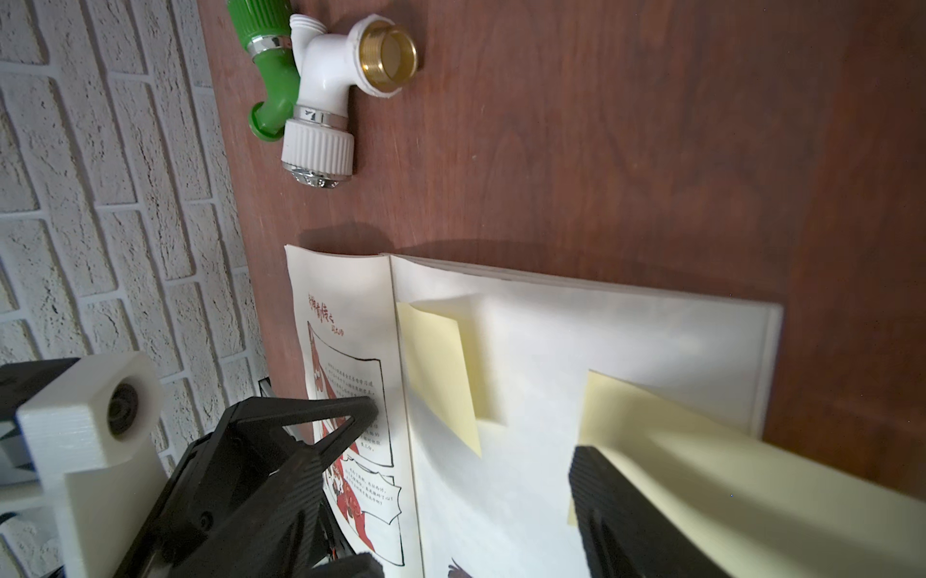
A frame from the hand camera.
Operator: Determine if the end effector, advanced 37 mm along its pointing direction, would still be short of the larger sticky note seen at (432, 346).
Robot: Yes.
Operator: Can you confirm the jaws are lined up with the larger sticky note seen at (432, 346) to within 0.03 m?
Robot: Yes.
